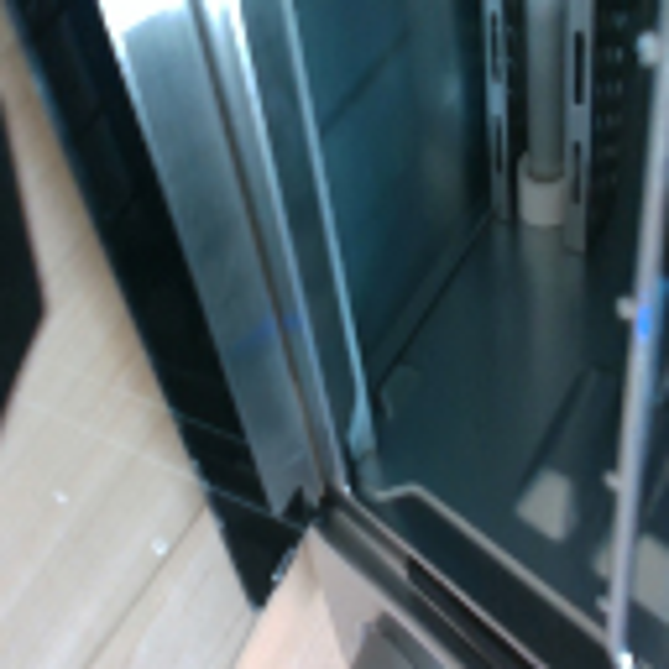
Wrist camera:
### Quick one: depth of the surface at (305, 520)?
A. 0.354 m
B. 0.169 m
B

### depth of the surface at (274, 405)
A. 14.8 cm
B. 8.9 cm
A

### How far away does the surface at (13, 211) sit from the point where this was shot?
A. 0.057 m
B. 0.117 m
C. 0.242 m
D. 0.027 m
B

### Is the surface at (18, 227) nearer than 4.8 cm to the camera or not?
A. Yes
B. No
B

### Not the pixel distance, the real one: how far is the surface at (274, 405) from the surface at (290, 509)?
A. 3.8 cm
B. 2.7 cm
B

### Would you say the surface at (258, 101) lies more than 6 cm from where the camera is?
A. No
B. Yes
B

